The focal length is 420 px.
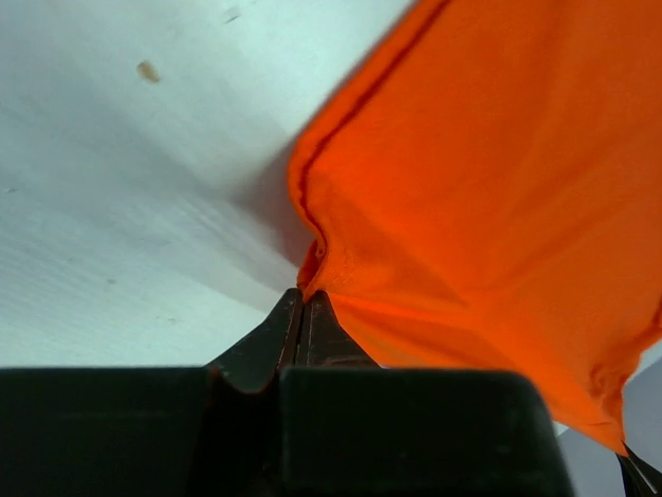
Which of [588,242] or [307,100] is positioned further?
[588,242]

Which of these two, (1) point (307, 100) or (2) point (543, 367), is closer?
(1) point (307, 100)

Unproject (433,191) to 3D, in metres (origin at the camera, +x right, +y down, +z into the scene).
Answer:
(0.051, -0.028, 0.211)

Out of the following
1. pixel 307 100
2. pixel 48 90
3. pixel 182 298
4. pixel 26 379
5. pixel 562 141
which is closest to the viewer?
pixel 26 379

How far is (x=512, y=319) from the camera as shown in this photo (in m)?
0.315

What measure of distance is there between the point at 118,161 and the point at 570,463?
2.937ft

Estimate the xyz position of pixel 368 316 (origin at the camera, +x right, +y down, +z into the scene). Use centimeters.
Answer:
(2.2, 4.0, 24.4)

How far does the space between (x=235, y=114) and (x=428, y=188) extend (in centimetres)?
10.6

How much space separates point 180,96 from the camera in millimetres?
132

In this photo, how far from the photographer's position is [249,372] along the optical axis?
0.074m

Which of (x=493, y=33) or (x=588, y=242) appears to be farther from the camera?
(x=588, y=242)

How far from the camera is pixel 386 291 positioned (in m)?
0.234

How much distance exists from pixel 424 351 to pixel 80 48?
9.91 inches

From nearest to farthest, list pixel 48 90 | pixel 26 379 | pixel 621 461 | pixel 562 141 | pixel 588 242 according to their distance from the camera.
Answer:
pixel 26 379 → pixel 48 90 → pixel 562 141 → pixel 588 242 → pixel 621 461

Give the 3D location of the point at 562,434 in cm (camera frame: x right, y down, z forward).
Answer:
(42.6, 34.2, 76.4)

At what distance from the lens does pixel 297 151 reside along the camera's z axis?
0.535 ft

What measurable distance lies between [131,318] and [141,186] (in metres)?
0.064

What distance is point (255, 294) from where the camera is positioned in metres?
0.199

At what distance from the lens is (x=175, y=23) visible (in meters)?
0.120

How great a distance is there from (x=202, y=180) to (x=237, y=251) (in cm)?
3.8

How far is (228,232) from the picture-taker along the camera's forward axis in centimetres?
17.1

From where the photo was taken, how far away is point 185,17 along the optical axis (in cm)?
12.0

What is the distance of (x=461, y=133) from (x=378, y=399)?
186mm
